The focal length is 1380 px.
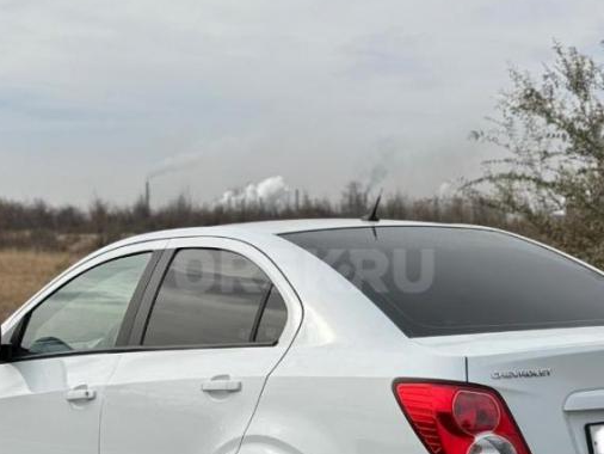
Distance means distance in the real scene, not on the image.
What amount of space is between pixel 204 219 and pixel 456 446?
42263 mm

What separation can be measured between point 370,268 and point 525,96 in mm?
6806

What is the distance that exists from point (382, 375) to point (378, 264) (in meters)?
0.85

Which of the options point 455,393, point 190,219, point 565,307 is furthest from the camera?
point 190,219

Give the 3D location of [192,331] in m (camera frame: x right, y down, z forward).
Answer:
(-0.41, 0.39, 5.15)

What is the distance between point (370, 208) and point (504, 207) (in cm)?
637

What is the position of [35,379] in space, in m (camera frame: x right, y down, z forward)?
(-1.12, 0.64, 5.79)

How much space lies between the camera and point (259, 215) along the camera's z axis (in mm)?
33246

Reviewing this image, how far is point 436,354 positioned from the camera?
4192 millimetres

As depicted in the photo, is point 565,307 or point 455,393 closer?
point 455,393

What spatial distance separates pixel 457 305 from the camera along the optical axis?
4.77m

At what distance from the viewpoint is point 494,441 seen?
159 inches

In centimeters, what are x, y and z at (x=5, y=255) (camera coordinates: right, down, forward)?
(-1537, 146, 7170)

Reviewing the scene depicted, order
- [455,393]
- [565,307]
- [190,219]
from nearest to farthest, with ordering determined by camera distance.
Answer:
1. [455,393]
2. [565,307]
3. [190,219]

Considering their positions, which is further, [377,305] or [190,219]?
[190,219]

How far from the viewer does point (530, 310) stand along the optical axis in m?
4.85

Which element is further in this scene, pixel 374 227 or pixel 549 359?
pixel 374 227

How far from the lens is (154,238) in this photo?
568cm

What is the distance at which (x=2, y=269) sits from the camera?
186 feet

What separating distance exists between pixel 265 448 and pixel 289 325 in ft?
1.49

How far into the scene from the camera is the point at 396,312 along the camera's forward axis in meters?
4.59

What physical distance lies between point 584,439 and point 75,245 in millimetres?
67482

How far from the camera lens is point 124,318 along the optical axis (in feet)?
18.1
